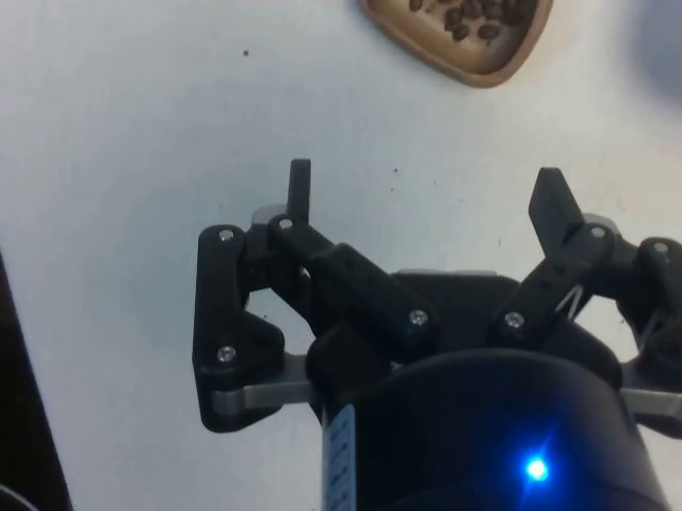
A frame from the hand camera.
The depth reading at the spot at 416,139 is 37.8 centimetres.
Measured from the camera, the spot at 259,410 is 14.7 centimetres away.
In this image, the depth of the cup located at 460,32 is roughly 33.6 centimetres.
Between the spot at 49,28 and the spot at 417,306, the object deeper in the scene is the spot at 49,28.
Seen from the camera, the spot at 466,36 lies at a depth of 33.6 centimetres.
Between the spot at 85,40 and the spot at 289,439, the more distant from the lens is the spot at 289,439.
